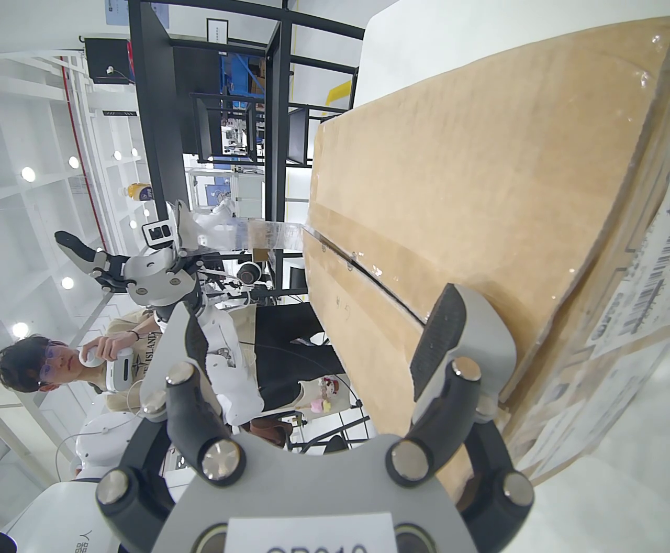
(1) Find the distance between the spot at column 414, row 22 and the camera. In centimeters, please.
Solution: 34.8 cm
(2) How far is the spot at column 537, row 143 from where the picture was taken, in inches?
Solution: 2.9 in
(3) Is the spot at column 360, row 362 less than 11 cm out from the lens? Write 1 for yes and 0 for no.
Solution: 0
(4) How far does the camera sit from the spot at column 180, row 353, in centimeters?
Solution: 8.6 cm
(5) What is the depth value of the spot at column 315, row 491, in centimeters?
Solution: 5.2 cm
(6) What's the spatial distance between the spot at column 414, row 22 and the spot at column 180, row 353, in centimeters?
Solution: 52.1 cm
